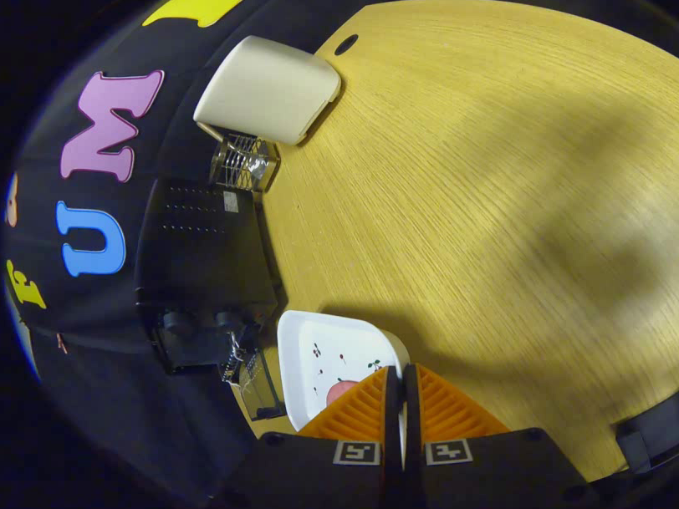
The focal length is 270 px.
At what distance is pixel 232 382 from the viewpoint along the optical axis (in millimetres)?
468

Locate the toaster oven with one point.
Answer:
(201, 267)

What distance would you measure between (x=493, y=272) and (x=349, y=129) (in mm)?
218

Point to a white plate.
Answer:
(331, 356)

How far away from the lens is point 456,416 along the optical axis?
81 millimetres

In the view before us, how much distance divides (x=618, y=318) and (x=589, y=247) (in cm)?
4.7

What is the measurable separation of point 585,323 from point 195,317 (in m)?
0.353

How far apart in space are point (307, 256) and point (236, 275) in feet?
0.314

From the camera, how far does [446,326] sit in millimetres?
165

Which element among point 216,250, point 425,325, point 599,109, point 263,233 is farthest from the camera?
point 263,233

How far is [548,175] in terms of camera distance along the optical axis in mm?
114

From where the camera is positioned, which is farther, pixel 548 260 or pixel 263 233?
pixel 263 233

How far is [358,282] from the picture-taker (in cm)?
23.5

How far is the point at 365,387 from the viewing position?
0.384ft

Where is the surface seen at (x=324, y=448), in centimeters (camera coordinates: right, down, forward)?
(-0.9, 6.7, 6.3)

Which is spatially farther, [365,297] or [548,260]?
[365,297]

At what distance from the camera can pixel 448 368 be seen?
160mm

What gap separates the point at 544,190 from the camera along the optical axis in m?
0.116

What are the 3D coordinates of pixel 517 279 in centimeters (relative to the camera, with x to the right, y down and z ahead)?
(9.8, 1.6, 12.9)
